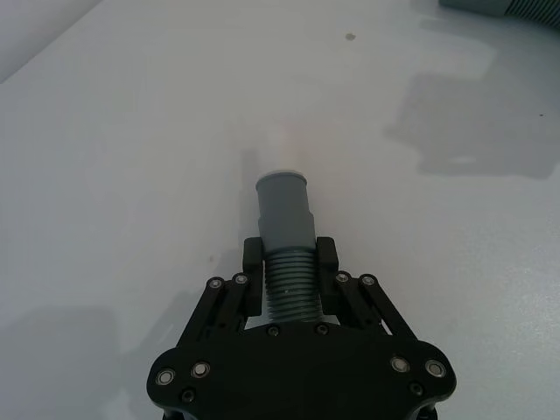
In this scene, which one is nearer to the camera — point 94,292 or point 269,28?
point 94,292

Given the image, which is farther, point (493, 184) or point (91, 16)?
point (91, 16)

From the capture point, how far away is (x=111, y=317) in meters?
0.160

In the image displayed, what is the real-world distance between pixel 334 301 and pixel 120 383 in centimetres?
10.1

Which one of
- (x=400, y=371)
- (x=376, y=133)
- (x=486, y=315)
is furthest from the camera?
(x=376, y=133)

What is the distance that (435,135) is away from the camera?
7.87 inches

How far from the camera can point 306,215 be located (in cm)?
16.8

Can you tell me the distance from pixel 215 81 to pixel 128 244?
0.109 meters

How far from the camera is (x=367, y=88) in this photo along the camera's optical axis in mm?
211

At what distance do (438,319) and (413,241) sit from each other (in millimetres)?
39

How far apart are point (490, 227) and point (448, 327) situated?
0.059 metres

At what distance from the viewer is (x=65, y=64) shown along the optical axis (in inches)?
8.56

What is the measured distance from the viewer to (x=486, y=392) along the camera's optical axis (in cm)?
15.1

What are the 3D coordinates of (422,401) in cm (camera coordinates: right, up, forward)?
(3.9, -5.1, 9.2)

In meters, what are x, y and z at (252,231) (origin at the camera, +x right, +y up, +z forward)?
(-0.014, -0.010, 0.177)

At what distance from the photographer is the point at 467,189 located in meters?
0.187

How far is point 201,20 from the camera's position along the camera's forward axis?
230mm

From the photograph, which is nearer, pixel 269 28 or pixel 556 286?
pixel 556 286

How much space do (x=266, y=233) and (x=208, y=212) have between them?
0.119 feet

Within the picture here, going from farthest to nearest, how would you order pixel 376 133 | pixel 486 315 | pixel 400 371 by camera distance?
pixel 376 133 → pixel 486 315 → pixel 400 371

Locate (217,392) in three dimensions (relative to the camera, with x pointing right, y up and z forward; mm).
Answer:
(-17, -50, 95)

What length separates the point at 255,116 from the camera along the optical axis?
0.658ft
